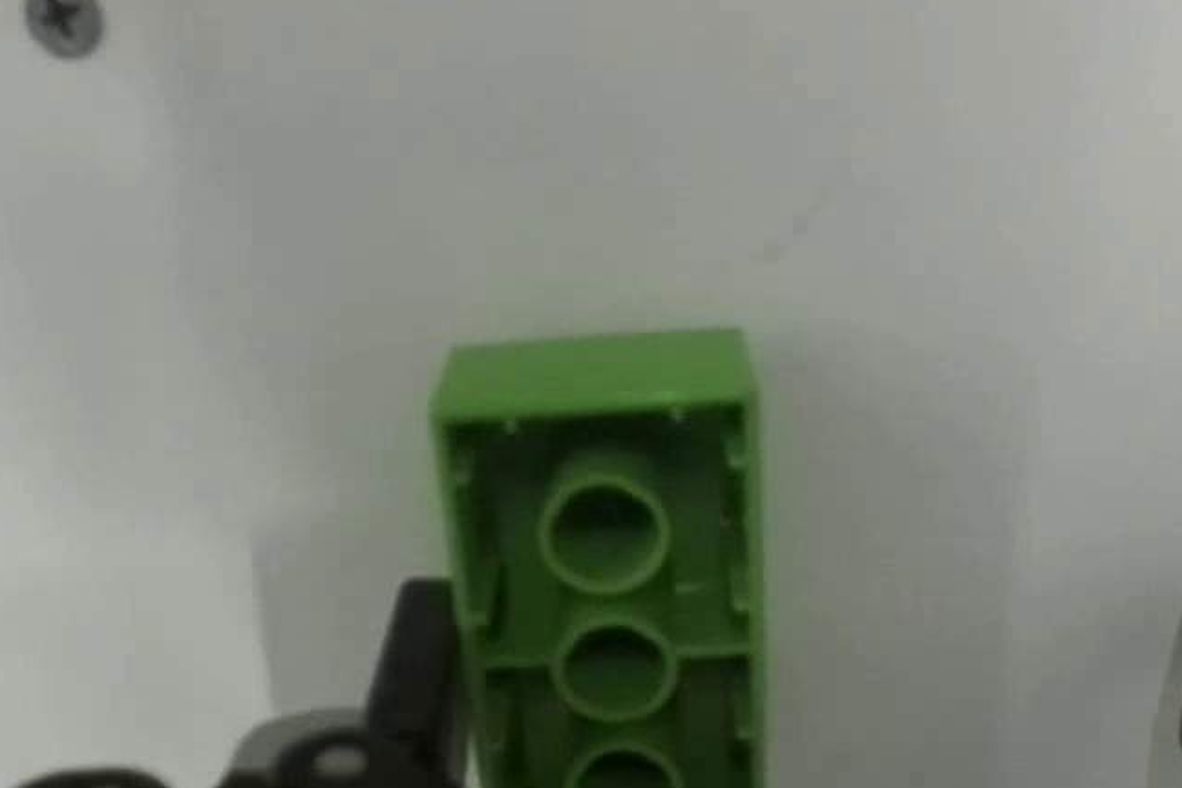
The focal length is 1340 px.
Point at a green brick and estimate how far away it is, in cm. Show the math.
Position in the image: (611, 615)
Opposite edges: (461, 630), (764, 614)
Apparent size = √((764 - 461)² + (630 - 614)²) = 303 px
Physical size ≈ 3.2 cm
Distance from the camera = focal length × physical size / apparent size = 1340 × 3.2 / 303 = 14.2 cm
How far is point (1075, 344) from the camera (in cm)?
14.8
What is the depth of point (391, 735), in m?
0.124
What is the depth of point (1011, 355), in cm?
14.9
